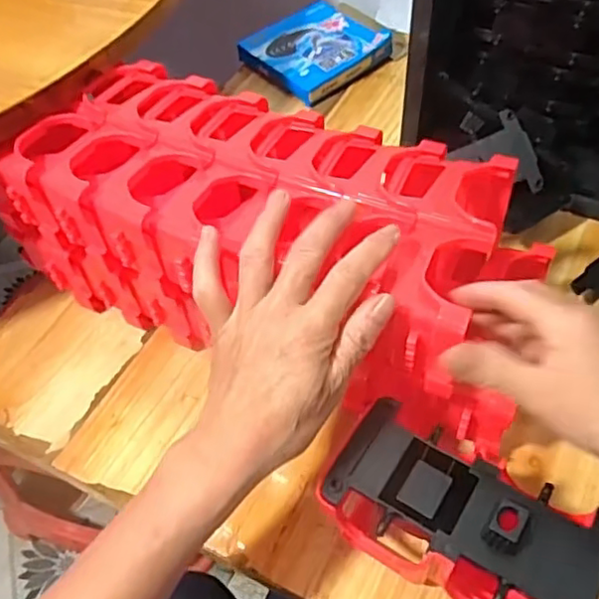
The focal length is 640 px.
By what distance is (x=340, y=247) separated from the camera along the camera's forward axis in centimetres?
35.9

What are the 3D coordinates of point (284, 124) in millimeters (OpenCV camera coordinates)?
(-11, -127, 465)

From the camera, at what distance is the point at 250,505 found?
0.452 metres

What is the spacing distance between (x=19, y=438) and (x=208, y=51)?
74.0cm

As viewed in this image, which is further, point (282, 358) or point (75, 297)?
point (75, 297)

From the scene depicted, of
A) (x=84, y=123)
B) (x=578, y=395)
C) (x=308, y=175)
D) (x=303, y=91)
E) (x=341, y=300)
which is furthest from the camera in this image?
(x=303, y=91)

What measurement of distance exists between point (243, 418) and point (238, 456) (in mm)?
19

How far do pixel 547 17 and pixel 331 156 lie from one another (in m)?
0.262

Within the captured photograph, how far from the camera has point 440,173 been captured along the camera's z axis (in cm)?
42.5

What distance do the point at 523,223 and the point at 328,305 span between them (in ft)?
0.941

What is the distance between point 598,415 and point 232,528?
254 mm

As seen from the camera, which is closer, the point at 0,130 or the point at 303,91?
the point at 0,130

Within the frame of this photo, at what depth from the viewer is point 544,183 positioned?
0.548 m

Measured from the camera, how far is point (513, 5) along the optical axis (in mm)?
561

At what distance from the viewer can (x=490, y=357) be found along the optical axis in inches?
12.73

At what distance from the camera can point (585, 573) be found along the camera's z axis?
329 mm

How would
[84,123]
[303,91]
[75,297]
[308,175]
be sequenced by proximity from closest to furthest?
[308,175] < [84,123] < [75,297] < [303,91]

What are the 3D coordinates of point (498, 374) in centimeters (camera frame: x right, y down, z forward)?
(10.1, 3.8, 32.3)

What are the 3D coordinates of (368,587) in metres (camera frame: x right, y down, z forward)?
(0.044, 0.185, 0.414)

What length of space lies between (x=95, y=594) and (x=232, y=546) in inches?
5.75

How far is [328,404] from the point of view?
1.121ft

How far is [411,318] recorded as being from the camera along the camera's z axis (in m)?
0.362

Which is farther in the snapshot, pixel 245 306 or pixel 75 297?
pixel 75 297
